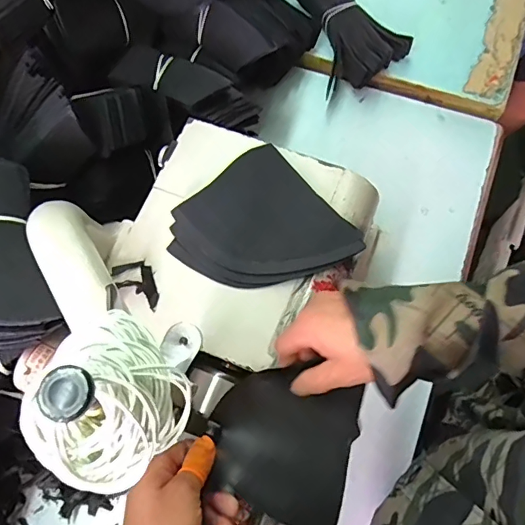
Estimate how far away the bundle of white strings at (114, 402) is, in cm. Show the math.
Opposite edges: (158, 345), (40, 463)
Actual size ≈ 7.8 cm
Size in pixels = √((158 - 40)² + (463 - 345)²) = 167 px
Focal length ≈ 460 px
Depth = focal length · actual size / size in pixels = 460 · 7.8 / 167 = 21.5 cm
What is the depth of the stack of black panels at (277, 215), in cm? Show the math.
Opposite edges: (235, 158), (341, 262)
Actual size ≈ 14.4 cm
Size in pixels = √((341 - 235)² + (262 - 158)²) = 148 px
Depth = focal length · actual size / size in pixels = 460 · 14.4 / 148 = 44.8 cm
